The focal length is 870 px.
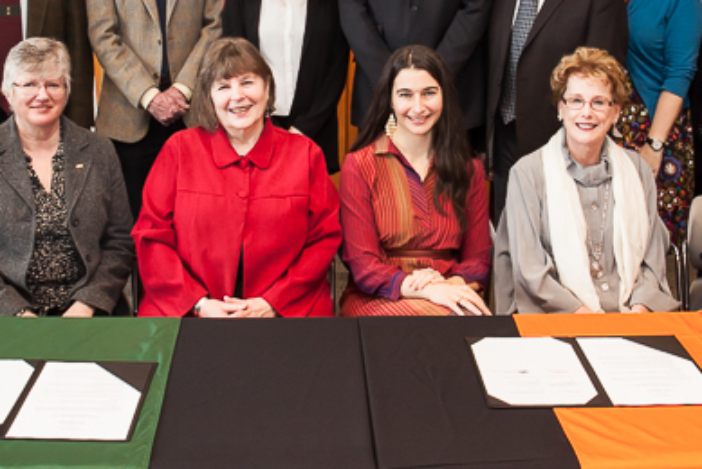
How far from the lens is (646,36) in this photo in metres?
3.39

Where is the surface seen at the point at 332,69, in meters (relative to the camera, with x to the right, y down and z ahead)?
(-0.07, -0.67, 3.49)

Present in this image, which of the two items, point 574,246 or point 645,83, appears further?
point 645,83

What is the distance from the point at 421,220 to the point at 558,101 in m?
0.57

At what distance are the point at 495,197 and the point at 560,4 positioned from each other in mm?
816

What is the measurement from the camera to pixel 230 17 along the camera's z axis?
3.39 meters

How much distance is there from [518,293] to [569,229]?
0.25 m

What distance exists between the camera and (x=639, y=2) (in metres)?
3.38

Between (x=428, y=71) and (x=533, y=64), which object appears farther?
(x=533, y=64)

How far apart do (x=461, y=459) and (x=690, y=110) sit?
8.40 feet

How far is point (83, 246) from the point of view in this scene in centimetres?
269

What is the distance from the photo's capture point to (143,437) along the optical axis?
1.62m

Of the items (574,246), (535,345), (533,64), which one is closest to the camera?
(535,345)

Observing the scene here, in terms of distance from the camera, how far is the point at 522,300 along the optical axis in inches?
105

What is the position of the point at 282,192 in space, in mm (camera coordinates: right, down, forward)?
(-210, -130, 2653)

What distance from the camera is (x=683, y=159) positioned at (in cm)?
350

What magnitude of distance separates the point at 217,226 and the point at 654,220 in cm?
134

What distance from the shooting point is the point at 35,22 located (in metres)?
3.27

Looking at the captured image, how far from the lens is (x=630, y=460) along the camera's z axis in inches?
62.6

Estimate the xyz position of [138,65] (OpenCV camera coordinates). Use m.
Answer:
(-0.82, -0.65, 3.31)

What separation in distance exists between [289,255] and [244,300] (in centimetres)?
20

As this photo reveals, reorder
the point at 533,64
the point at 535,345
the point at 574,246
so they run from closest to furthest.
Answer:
the point at 535,345 → the point at 574,246 → the point at 533,64
